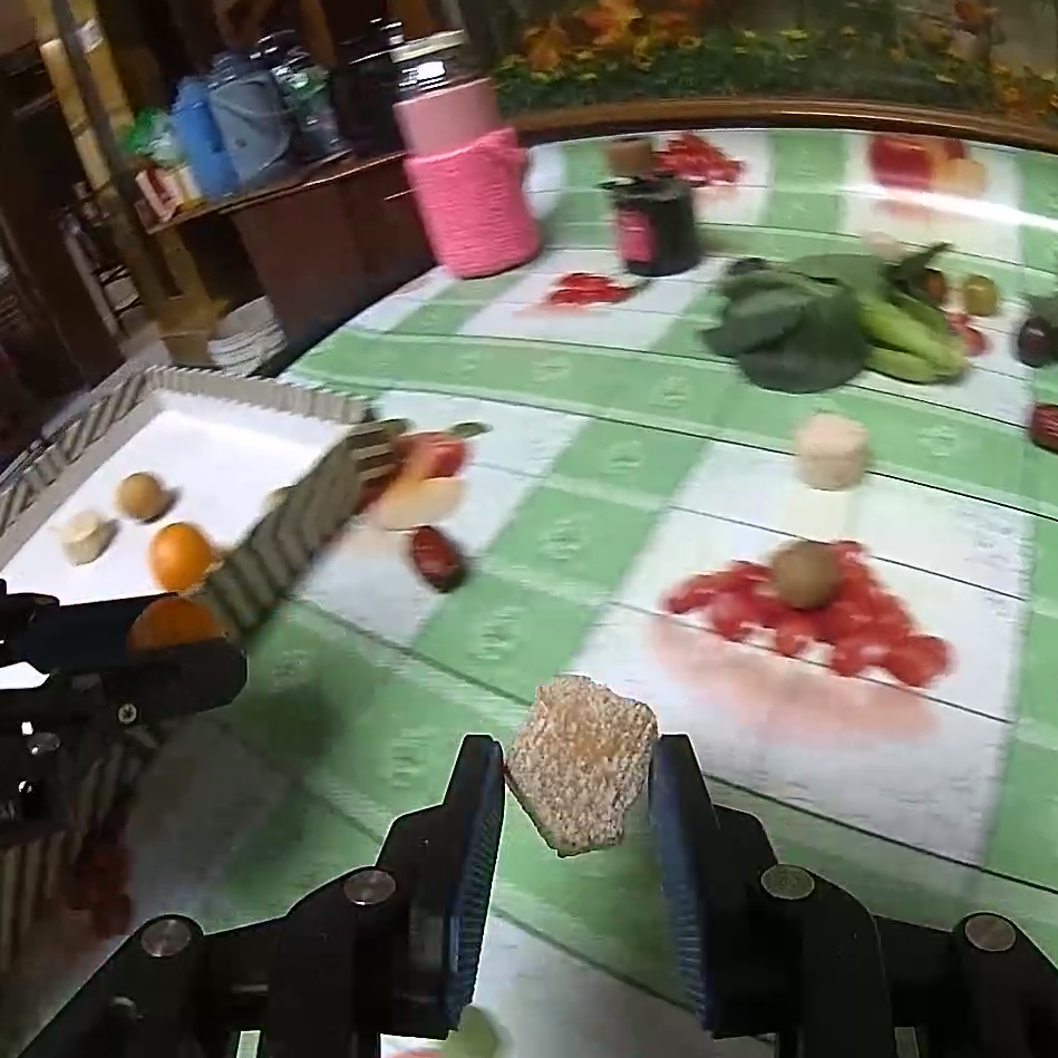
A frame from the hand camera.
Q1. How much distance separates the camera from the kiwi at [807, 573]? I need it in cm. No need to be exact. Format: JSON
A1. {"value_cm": 20}

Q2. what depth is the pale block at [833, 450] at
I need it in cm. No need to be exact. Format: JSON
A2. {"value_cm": 23}

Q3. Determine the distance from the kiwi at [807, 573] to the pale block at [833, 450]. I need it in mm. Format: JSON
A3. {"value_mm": 61}

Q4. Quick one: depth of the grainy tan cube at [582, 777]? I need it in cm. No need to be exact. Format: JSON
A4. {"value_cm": 11}

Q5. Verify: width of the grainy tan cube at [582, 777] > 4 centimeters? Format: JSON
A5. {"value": false}

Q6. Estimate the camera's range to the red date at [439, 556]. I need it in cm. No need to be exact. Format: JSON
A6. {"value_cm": 24}

